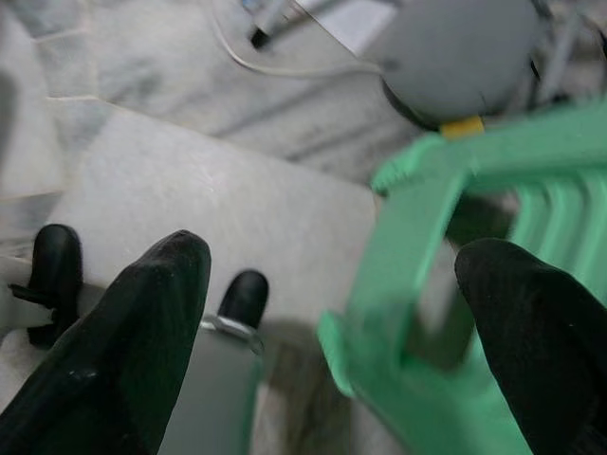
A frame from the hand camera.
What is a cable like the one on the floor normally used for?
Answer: It normally carries power or signals to a device.
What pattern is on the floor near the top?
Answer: It has grey, marble-like streaks.
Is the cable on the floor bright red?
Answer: No, it's whitish.
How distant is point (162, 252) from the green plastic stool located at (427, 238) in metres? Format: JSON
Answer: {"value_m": 0.356}
